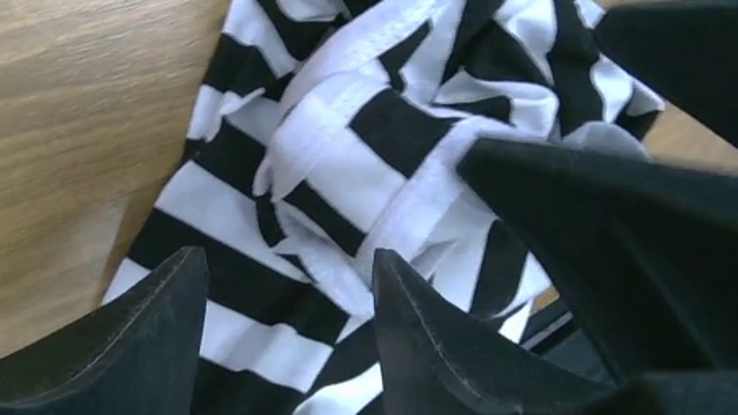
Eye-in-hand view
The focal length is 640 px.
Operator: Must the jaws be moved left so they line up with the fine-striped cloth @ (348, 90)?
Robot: No
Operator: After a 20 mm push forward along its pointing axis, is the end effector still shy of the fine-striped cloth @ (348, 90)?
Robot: Yes
